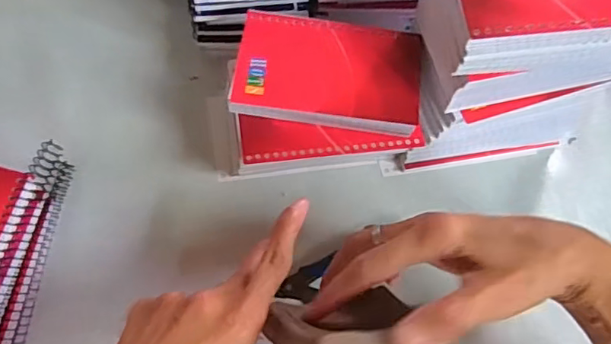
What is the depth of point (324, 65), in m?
0.391
